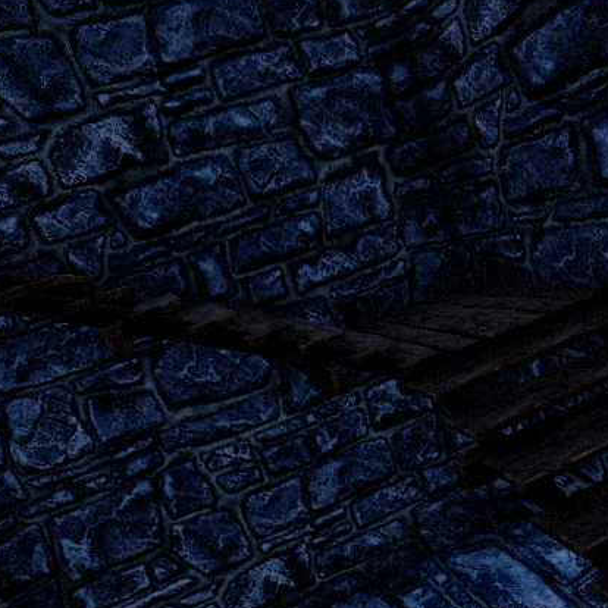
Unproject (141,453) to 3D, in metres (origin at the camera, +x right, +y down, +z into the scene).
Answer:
(-1.74, 1.60, 4.78)

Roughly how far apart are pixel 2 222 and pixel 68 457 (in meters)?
2.41

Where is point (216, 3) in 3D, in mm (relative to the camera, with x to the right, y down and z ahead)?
(-897, -2971, 4833)

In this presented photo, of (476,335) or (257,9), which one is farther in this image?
(257,9)

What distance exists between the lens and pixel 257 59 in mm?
4985

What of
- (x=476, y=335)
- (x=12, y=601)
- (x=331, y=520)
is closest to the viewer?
(x=476, y=335)

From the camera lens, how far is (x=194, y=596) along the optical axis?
16.5 feet

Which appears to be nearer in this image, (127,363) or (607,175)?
(607,175)

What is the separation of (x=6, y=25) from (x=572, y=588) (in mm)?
7876

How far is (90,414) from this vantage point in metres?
4.60

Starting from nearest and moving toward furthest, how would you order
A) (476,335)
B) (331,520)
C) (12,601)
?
(476,335) → (12,601) → (331,520)

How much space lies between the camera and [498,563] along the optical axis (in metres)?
5.60

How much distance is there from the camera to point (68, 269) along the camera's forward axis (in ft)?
14.7

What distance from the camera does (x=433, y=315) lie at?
477 cm

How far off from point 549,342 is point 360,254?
2417 millimetres

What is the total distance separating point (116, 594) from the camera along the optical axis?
4756 mm

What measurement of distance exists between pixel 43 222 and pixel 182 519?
3427mm

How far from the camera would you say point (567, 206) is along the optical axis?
4.30 meters

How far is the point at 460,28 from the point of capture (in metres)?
4.76

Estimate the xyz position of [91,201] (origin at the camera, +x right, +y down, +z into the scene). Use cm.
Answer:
(-210, -99, 453)

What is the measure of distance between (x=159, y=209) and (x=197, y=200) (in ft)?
1.31

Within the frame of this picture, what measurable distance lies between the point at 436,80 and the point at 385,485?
459cm

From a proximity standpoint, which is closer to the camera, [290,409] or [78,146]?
[78,146]
